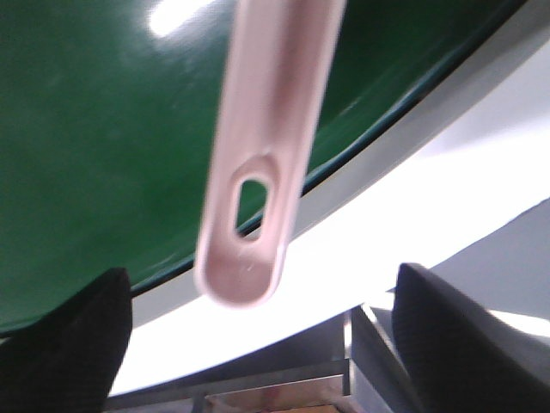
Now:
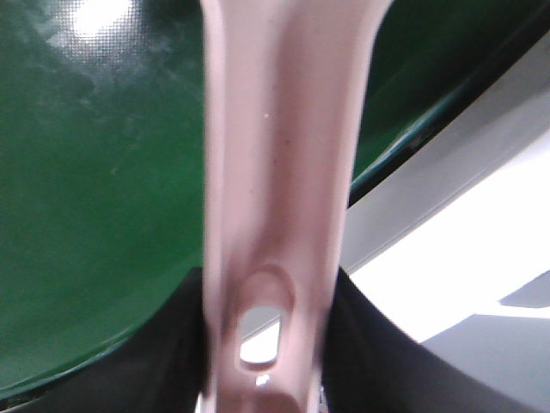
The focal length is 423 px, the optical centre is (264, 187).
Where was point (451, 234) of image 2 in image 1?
[439, 163]
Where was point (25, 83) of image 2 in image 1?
[116, 26]
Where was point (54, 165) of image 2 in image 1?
[131, 96]
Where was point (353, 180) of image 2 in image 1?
[370, 126]
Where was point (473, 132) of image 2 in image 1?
[466, 79]
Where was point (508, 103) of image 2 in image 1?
[495, 54]
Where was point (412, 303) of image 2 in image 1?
[408, 228]
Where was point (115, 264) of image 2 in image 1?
[169, 189]
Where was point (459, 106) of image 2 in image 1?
[461, 61]
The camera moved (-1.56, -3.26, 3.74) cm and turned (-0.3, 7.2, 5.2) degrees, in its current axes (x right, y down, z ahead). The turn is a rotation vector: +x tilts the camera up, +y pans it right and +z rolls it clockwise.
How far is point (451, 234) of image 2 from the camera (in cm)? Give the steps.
In image 1: (439, 163)
Lens distortion: small
With the camera's turn undone = (439, 163) rotated by (0.3, -7.2, -5.2) degrees = (377, 149)
Disparity in y = 149 − 234 = -85 px
Pixels from centre = 149 − 187 = -38 px
Depth = (focal length × move down − pixels from centre × move ahead) ÷ disparity = (423 × (-3.26) − (-38) × 3.74) ÷ (-85) = (-1378.98 − (-142.12)) ÷ (-85) = -1236.86 ÷ (-85) = 14.6 cm
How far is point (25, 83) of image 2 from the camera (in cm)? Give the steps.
In image 1: (116, 26)
Lens distortion: small
With the camera's turn undone = (116, 26) rotated by (0.3, -7.2, -5.2) degrees = (38, 32)
Disparity in y = 32 − 83 = -51 px
Pixels from centre = 32 − 187 = -155 px
Depth = (focal length × move down − pixels from centre × move ahead) ÷ disparity = (423 × (-3.26) − (-155) × 3.74) ÷ (-51) = (-1378.98 − (-579.7)) ÷ (-51) = -799.28 ÷ (-51) = 15.7 cm
